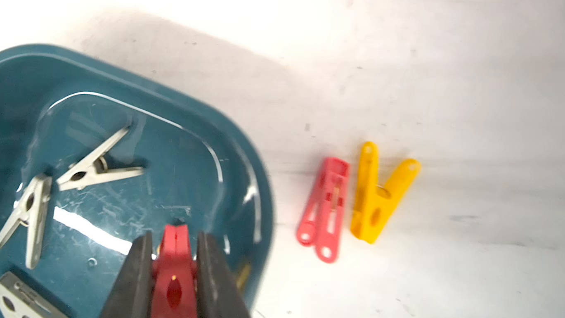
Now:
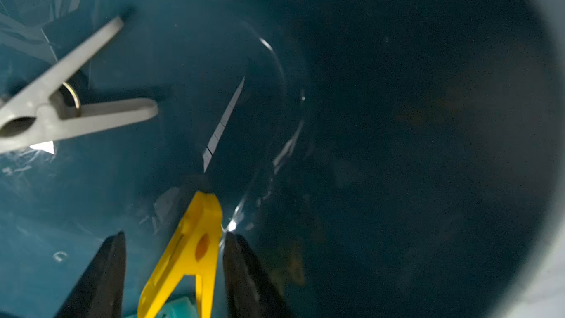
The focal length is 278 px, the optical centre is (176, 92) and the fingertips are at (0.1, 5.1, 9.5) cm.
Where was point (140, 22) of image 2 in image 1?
[136, 129]
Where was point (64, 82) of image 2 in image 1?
[100, 156]
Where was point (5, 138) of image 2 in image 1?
[73, 181]
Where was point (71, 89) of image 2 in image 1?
[103, 160]
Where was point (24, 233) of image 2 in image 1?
[75, 242]
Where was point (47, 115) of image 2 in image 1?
[91, 171]
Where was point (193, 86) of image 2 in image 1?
[163, 160]
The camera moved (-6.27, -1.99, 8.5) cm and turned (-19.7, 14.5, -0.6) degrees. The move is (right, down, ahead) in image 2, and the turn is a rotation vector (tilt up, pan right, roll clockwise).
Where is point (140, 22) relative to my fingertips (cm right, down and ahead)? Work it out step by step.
In image 1: (136, 129)
Lens distortion: small
Without the rotation = (136, 129) rotated by (19.7, -14.5, 0.6) degrees = (58, 30)
Parallax in x = 58 - 140 = -82 px
Pixels from centre = 58 - 176 = -118 px
Depth = (focal length * move right - pixels from centre * move ahead) / parallax = (278 * (-6.27) - (-118) * 8.5) / (-82) = (-1743.06 - (-1003)) / (-82) = -740.06 / (-82) = 9.0 cm
Right of the camera ≈ -1.2 cm
Down from the camera ≈ -2.1 cm
From the fingertips = (right, down, depth) - fingertips = (-1.2, -2.1, 9.0) - (0.1, 5.1, 9.5) = (-1.3, -7.2, -0.5) cm
Is that point where the fingertips would close? no
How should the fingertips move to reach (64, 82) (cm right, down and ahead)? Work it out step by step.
In image 1: (100, 156)
Lens distortion: small, but non-square pixels can throw off triangulation
Depth ≈ 8.3 cm
Right of the camera = (x - centre x) * depth / focal length = (64 - 176) * 8.3 / 278 = -3.3 cm
Down from the camera = (y - centre y) * depth / focal length = (82 - 92) * 8.3 / 278 = -0.3 cm
From the fingertips = (right, down, depth) - fingertips = (-3.3, -0.3, 8.3) - (0.1, 5.1, 9.5) = (-3.4, -5.4, -1.2) cm
Is that point where the fingertips would close? no
